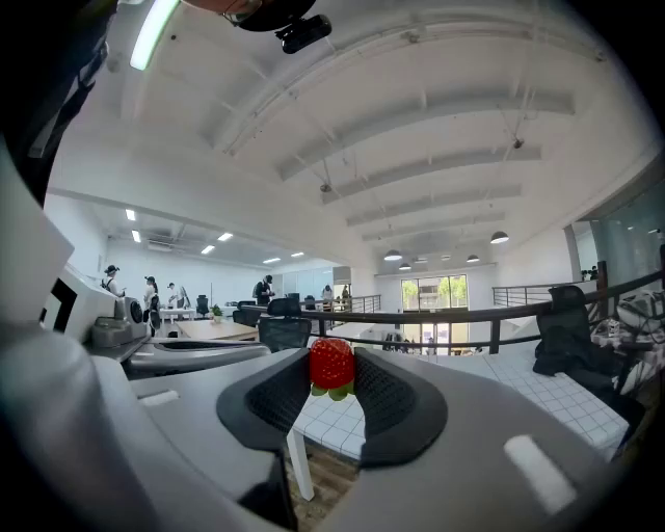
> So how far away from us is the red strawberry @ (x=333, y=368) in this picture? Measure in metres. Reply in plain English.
Around 0.1 m.
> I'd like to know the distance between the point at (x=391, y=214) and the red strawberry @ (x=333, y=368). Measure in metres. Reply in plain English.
About 5.1 m.
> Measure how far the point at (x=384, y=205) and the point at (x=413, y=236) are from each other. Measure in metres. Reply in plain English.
Looks like 2.4 m.
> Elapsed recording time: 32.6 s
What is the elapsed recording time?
The elapsed recording time is 32.6 s.
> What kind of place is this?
It looks like a large indoor office or workshop with a high white ceiling.
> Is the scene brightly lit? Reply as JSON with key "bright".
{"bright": true}
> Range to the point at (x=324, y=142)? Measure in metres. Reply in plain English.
Maybe 2.3 m.
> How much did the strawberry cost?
I can't tell the strawberry's price from a photo.
